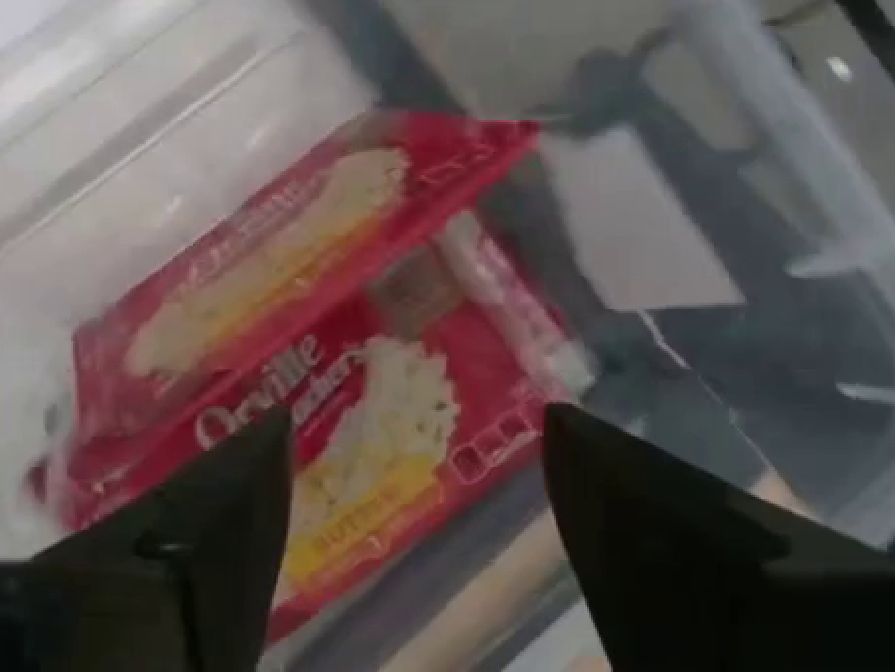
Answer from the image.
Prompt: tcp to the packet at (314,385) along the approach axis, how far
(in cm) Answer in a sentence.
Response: In the pointing direction, the distance still to close between the jaws and the packet at (314,385) is 9.9 cm.

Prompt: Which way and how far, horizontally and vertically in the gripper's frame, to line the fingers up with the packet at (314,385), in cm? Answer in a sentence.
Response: To center the packet at (314,385) on the tool axis, the gripper moves 2.4 cm to the left and 4.1 cm down.

